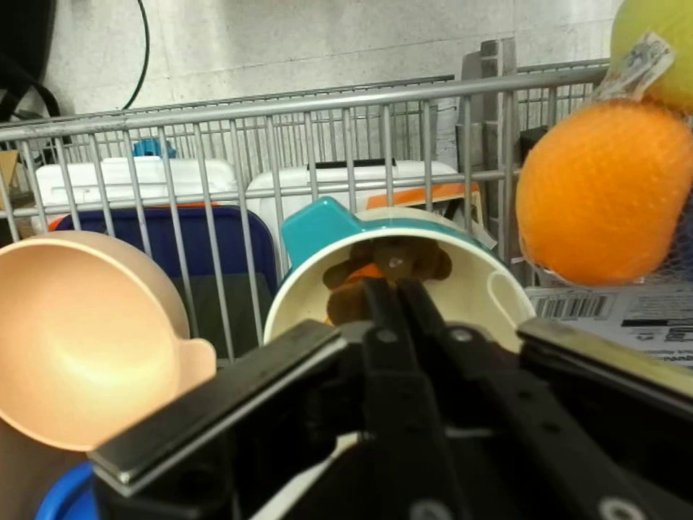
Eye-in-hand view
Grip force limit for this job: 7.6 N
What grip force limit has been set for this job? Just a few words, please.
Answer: 7.6 N
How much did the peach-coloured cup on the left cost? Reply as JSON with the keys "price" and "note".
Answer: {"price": null, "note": "The photo doesn't show what the cup cost, so I can't tell."}
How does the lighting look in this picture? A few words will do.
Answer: Fairly bright and even indoors
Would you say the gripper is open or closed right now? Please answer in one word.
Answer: Open
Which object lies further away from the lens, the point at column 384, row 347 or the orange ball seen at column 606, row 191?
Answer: The orange ball seen at column 606, row 191
